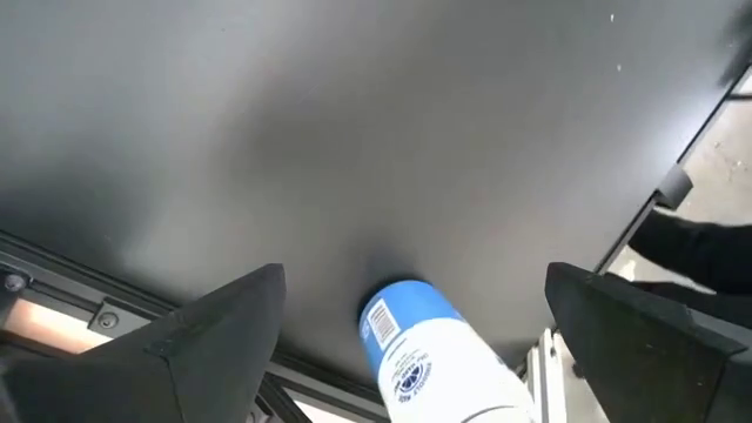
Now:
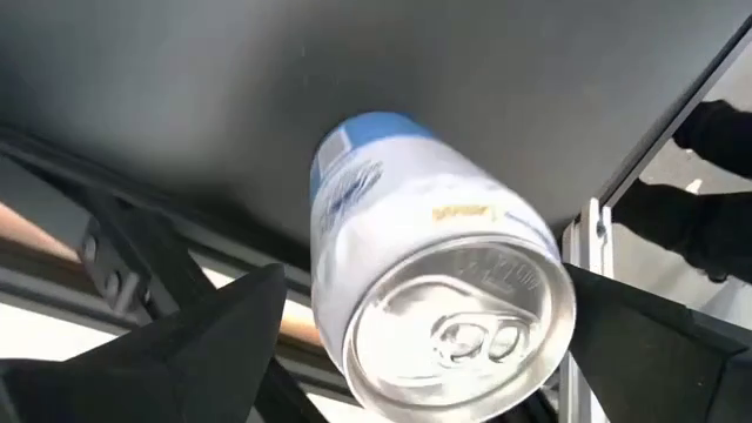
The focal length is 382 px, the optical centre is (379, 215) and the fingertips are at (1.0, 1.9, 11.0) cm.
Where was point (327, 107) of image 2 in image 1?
[365, 275]
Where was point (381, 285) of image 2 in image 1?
out of view
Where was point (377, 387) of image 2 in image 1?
out of view
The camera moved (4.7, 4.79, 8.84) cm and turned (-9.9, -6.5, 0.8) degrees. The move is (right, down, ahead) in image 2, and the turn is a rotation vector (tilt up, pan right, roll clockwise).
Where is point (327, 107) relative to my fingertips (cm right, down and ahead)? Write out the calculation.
Match in image 1: (365, 275)
Lens distortion: small
Without the rotation = (365, 275) rotated by (9.9, 6.5, -0.8) degrees = (409, 208)
Shift in y = 208 - 107 = 101 px
Pixels from centre = 208 - 215 = -7 px
Depth = (focal length · move down - pixels from centre · move ahead) / shift = (382 · 4.79 - (-7) · 8.84) / 101 = (1829.78 - (-61.88)) / 101 = 1891.66 / 101 = 18.7 cm
Right of the camera = (x - centre x) · depth / focal length = (327 - 379) · 18.7 / 382 = -2.5 cm
Down from the camera = (y - centre y) · depth / focal length = (107 - 215) · 18.7 / 382 = -5.3 cm
Offset = (right, down, depth) - fingertips = (-2.5, -5.3, 18.7) - (1.0, 1.9, 11.0) = (-3.5, -7.2, 7.7) cm
Between the fingers? no
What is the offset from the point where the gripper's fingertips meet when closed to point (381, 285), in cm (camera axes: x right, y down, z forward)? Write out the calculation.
Match in image 1: out of view, so can't triangulate
Depth ≈ 7.9 cm
Right of the camera = (x - centre x) · depth / focal length = (381 - 379) · 7.9 / 382 = 0.0 cm
Down from the camera = (y - centre y) · depth / focal length = (285 - 215) · 7.9 / 382 = 1.4 cm
Offset = (right, down, depth) - fingertips = (0.0, 1.4, 7.9) - (1.0, 1.9, 11.0) = (-1.0, -0.5, -3.1) cm
Between the fingers? maybe
